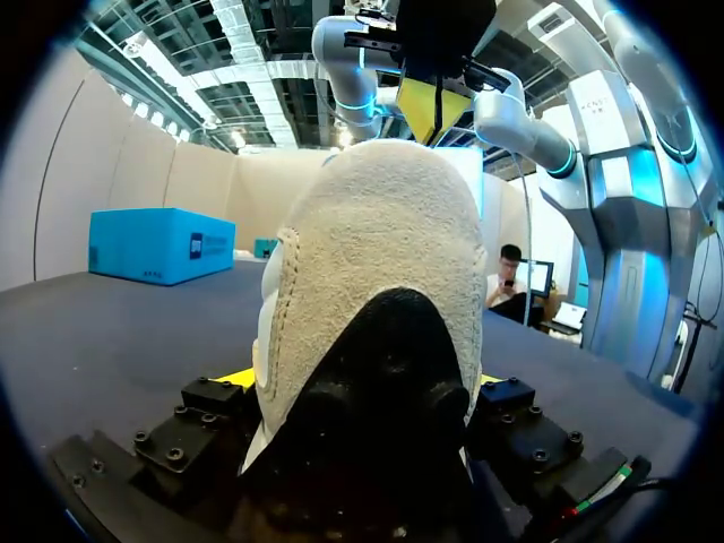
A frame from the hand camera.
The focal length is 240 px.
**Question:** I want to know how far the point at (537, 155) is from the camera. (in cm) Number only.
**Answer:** 39.0

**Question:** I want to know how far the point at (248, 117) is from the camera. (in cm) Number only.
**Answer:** 400.7

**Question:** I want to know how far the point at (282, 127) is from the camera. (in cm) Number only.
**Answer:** 428.1

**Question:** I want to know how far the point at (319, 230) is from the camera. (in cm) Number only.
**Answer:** 6.7

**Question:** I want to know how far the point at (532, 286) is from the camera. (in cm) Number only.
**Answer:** 201.6

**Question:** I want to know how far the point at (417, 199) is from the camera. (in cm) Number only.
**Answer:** 6.7

